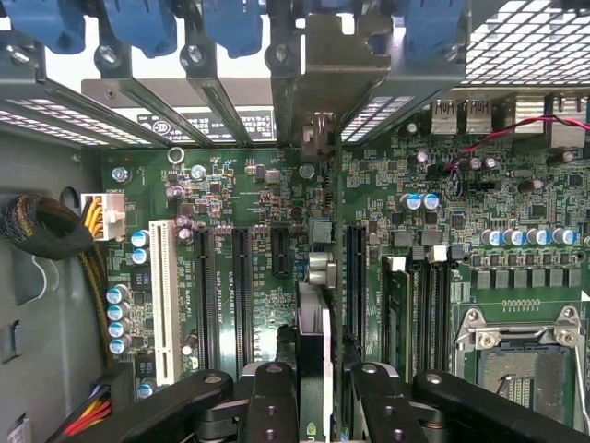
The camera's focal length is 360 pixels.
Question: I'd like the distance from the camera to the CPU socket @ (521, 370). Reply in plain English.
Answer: The camera depth at the CPU socket @ (521, 370) is 20.5 centimetres.

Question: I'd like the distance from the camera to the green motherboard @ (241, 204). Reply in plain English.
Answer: The camera depth at the green motherboard @ (241, 204) is 19.6 centimetres.

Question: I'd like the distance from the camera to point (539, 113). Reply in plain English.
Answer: The camera depth at point (539, 113) is 17.0 centimetres.

